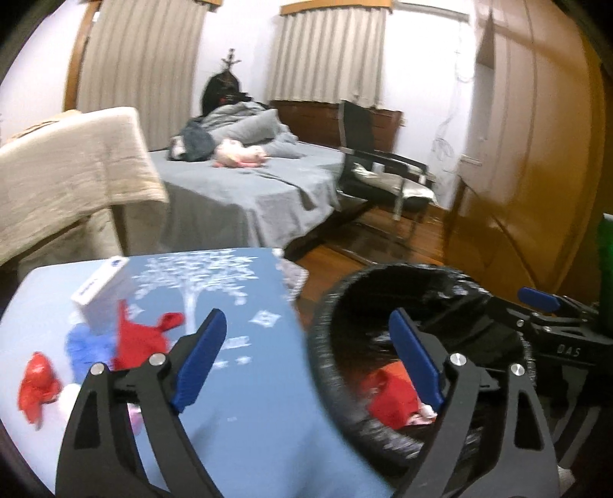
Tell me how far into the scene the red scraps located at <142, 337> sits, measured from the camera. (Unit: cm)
17.1 cm.
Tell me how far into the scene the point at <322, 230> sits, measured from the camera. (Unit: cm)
143.4 cm.
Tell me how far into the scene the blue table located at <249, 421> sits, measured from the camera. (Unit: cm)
16.7 cm.
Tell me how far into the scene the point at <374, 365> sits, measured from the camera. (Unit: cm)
36.2 cm.
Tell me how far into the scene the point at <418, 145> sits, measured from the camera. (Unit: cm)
214.8 cm.
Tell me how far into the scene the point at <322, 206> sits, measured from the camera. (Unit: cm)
130.3 cm.
